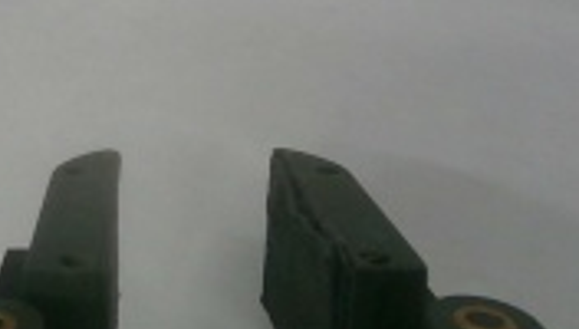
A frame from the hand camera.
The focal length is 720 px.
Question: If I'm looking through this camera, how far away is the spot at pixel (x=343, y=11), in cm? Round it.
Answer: 15 centimeters

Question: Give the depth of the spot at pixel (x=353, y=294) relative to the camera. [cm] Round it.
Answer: 7 centimeters

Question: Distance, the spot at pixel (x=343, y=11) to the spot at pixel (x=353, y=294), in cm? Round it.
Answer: 9 centimeters

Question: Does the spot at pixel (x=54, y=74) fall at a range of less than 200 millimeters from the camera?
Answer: yes

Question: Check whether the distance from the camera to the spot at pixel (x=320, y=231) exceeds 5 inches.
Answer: no

